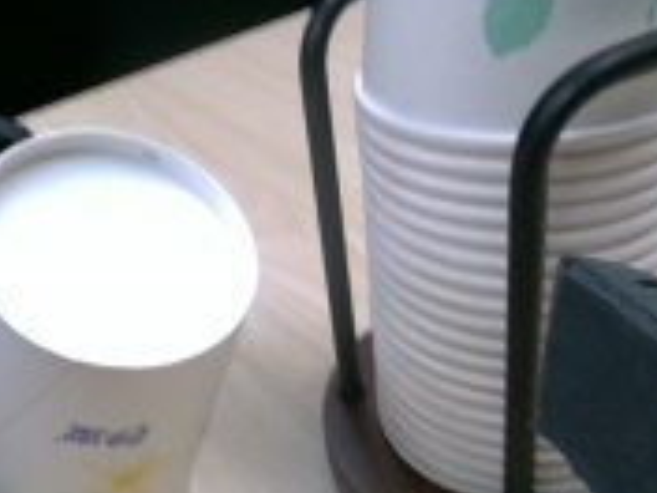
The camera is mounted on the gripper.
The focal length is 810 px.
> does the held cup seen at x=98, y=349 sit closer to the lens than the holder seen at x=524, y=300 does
yes
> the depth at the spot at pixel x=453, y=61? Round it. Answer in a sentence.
The camera is separated from the spot at pixel x=453, y=61 by 16 cm.
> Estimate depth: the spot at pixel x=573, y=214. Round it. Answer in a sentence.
Relative to the camera, the spot at pixel x=573, y=214 sits at a depth of 17 cm.
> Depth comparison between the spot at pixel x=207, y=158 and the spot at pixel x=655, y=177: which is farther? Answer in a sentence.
Between the spot at pixel x=207, y=158 and the spot at pixel x=655, y=177, the more distant from the lens is the spot at pixel x=207, y=158.
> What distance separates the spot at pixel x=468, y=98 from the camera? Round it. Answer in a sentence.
The camera is separated from the spot at pixel x=468, y=98 by 16 cm.
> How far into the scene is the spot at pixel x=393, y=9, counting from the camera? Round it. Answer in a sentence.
By my estimate, the spot at pixel x=393, y=9 is 17 cm from the camera.
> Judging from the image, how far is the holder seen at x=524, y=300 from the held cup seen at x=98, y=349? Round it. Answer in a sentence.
The distance separating the holder seen at x=524, y=300 and the held cup seen at x=98, y=349 is roughly 8 cm.
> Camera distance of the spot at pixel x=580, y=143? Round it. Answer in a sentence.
The spot at pixel x=580, y=143 has a depth from the camera of 16 cm.
